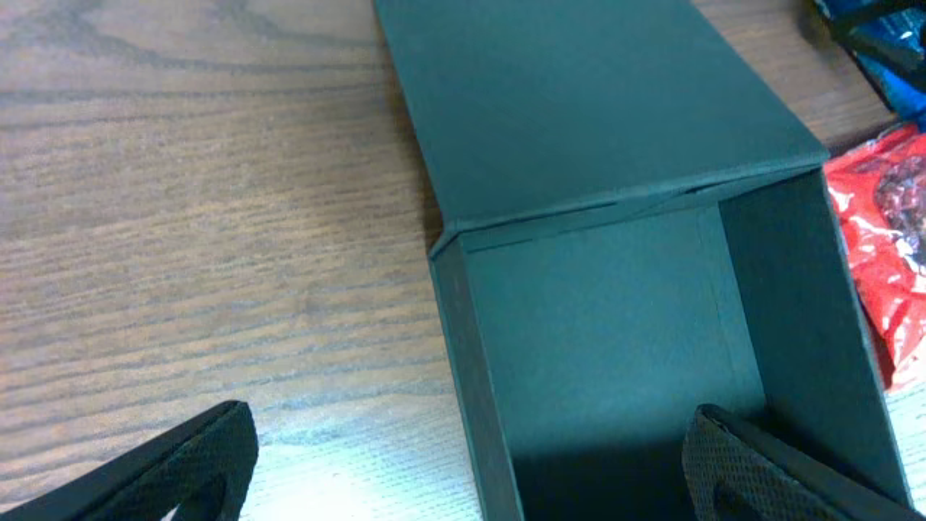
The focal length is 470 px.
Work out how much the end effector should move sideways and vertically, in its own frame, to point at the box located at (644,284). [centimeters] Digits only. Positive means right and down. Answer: 11.4, 7.3
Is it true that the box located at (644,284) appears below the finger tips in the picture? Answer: no
